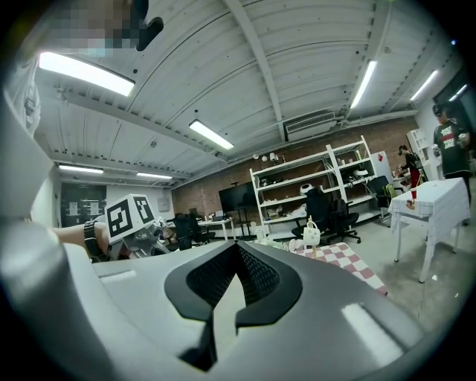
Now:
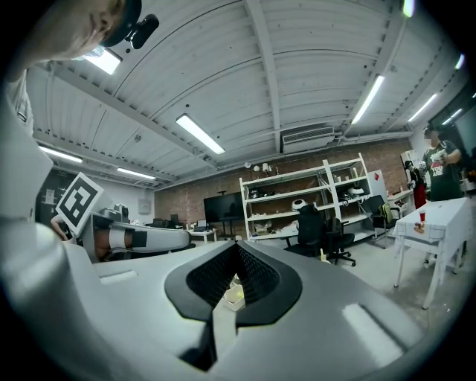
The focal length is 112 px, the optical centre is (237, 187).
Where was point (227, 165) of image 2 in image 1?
[237, 158]
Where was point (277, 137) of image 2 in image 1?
[280, 127]
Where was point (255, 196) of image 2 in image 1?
[265, 184]
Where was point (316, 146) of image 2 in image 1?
[320, 132]
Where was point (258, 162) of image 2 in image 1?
[265, 152]
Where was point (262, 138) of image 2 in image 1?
[267, 129]
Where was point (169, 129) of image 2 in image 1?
[181, 132]
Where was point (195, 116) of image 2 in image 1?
[204, 119]
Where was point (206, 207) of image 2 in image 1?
[221, 199]
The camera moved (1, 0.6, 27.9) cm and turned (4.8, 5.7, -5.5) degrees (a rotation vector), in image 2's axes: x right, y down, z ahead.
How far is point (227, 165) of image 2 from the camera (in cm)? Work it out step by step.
Match in image 1: (237, 158)
Lens distortion: small
Without the rotation = (237, 158) rotated by (-4.8, -5.7, 5.5) degrees = (228, 167)
Shift in y = 167 - 165 = 2 px, too small to triangulate
Estimated depth ≈ 357.6 cm
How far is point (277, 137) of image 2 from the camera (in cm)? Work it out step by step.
Match in image 1: (280, 127)
Lens distortion: too large to triangulate
Estimated depth ≈ 238.1 cm
